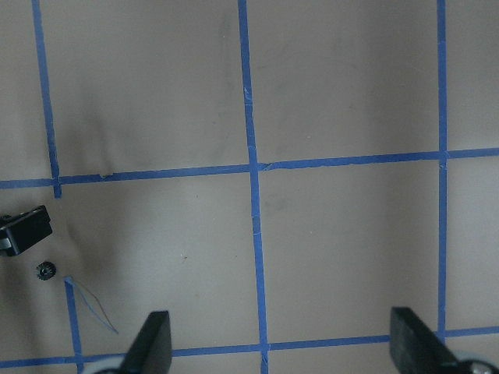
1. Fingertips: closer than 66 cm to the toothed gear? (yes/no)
yes
